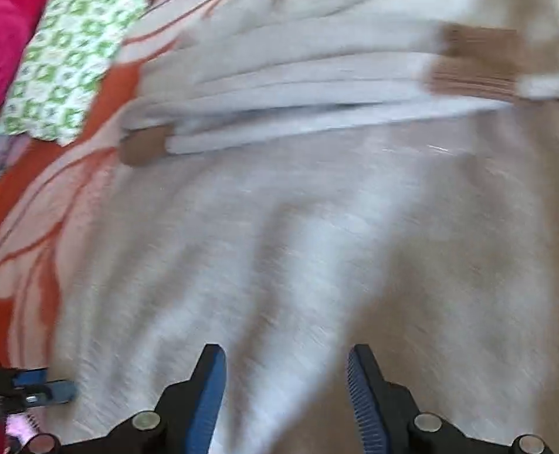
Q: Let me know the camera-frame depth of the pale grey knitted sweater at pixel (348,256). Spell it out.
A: eight inches
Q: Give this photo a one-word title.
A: Laundry
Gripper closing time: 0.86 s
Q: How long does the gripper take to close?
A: 0.86 s
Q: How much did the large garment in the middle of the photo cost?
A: The photo doesn't show what it cost, so I can't tell.
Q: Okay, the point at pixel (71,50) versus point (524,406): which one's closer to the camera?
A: point (524,406)
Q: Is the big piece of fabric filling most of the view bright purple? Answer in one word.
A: Grey
